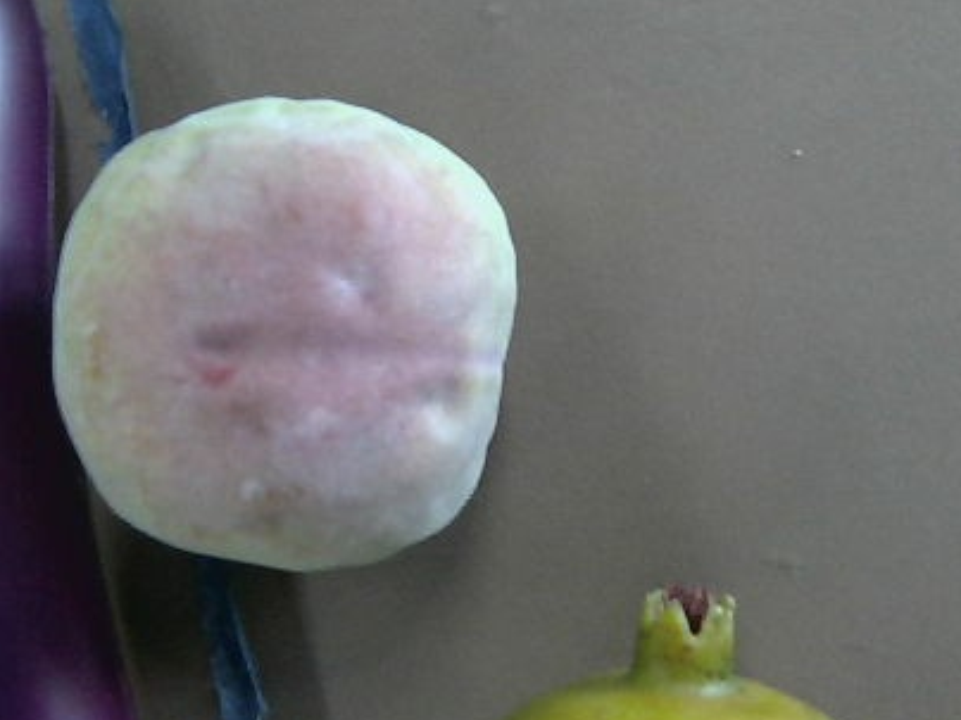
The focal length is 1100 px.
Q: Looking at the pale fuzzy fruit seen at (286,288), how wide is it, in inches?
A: 2.7 inches
